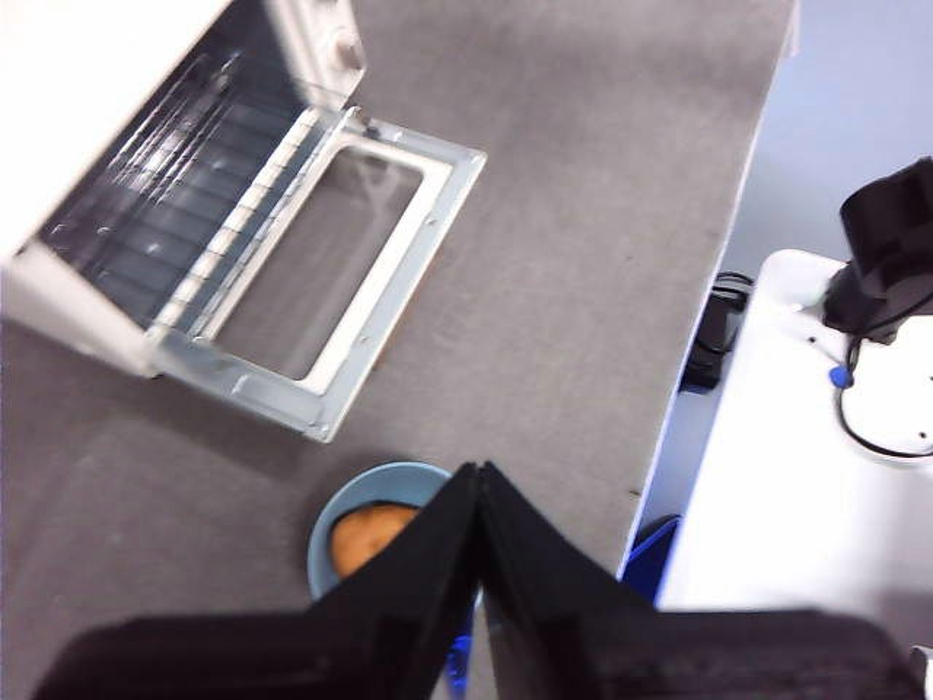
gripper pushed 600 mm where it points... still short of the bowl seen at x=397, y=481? No.
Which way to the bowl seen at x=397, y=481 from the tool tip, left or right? Left.
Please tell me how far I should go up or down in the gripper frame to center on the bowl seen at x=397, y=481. 179 mm down.
